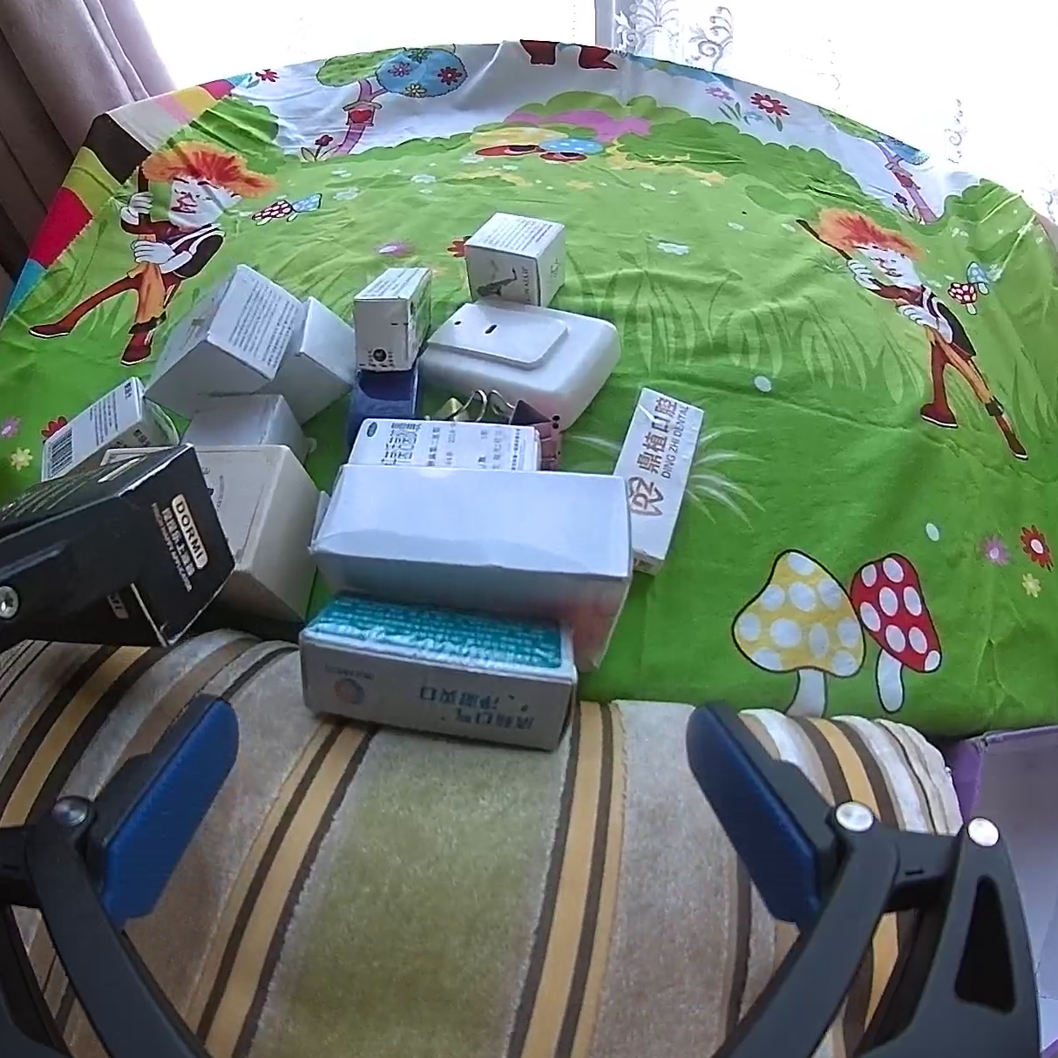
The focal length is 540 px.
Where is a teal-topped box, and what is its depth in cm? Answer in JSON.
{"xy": [490, 678], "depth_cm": 12.6}
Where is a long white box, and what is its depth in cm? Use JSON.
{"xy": [524, 545], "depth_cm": 14.2}
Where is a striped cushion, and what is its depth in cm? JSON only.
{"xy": [398, 930], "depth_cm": 9.1}
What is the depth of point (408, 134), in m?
0.415
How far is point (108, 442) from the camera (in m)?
0.211
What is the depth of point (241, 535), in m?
0.168
